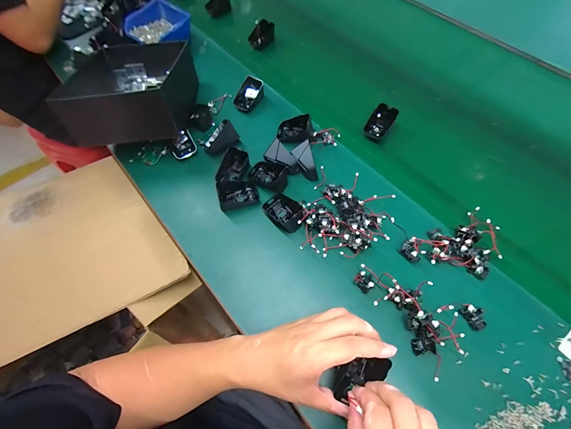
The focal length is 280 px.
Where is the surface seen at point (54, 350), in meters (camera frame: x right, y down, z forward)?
(-0.590, 0.347, 0.714)

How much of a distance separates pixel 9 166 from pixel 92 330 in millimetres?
993

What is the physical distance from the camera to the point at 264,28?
0.67 meters

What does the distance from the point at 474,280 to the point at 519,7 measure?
0.92 metres

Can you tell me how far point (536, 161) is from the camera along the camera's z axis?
508 mm

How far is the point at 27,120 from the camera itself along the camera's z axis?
67.0cm

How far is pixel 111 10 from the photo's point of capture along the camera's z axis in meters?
0.71

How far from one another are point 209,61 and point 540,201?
674 millimetres

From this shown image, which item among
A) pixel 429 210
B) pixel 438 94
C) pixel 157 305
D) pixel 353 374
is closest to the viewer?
pixel 353 374

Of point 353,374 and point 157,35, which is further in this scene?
point 157,35

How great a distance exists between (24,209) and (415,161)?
0.83 m

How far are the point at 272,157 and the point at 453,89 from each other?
1.493 feet

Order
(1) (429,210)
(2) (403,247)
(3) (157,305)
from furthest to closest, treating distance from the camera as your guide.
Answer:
(3) (157,305) → (1) (429,210) → (2) (403,247)

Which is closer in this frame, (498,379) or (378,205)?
(498,379)

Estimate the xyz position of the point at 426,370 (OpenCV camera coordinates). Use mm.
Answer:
(186, 205, 368)

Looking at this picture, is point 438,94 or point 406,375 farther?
point 438,94

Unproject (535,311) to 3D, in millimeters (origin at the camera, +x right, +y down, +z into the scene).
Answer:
(353, 137, 394)

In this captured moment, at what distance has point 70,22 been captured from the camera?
2.361 feet

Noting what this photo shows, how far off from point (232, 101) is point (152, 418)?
549 mm

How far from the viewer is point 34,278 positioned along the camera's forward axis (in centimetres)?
53.5

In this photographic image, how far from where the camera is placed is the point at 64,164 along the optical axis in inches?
38.91

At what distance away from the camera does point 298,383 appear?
0.989 ft

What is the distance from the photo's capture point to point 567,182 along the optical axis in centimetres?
48.8
